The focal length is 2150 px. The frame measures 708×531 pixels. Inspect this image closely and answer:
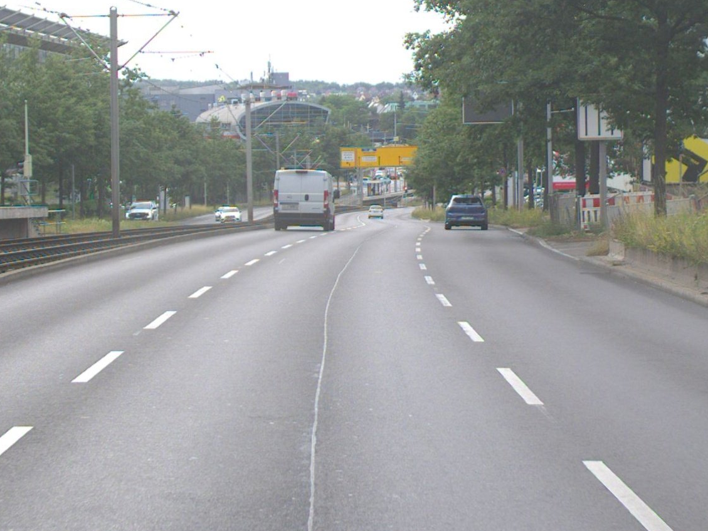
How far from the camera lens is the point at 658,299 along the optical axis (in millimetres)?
30910

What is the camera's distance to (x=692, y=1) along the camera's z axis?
41807 mm

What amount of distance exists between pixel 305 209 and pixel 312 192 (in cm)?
68

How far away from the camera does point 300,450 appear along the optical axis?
1291 cm

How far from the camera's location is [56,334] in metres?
22.6

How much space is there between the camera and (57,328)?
23.7m

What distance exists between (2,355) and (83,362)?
1.13 meters

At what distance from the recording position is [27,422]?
14512 millimetres

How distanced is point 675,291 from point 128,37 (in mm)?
40065

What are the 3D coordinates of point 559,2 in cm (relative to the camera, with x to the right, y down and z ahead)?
(419, -534, 4383)

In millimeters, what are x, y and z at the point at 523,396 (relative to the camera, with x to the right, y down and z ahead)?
(1291, 992, 16422)

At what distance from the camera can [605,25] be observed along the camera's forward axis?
47467 mm

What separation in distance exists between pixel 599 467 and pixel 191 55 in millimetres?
57487

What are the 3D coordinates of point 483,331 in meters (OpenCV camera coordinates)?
(1.42, 0.73, 23.73)

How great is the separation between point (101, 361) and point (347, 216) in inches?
2305

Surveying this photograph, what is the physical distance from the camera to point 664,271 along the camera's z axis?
3676cm

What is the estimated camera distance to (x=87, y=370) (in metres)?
18.3
